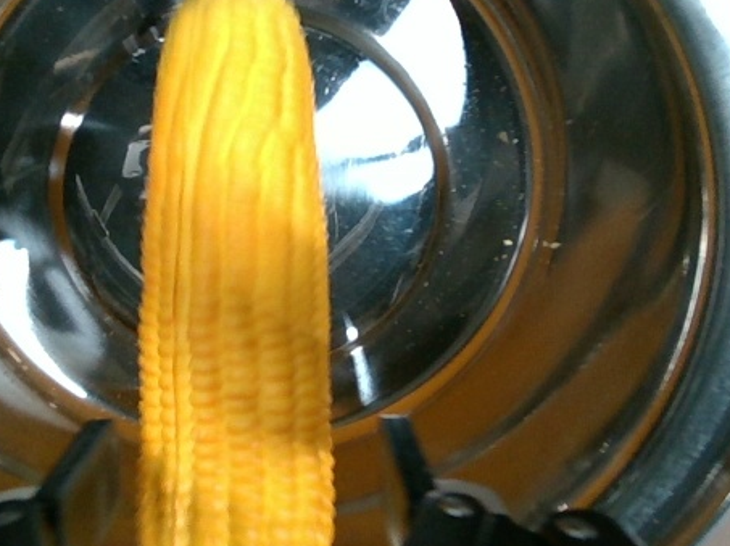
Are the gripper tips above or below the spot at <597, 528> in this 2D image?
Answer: above
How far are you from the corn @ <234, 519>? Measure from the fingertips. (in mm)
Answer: 21 mm
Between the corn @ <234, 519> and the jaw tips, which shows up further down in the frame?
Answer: the corn @ <234, 519>
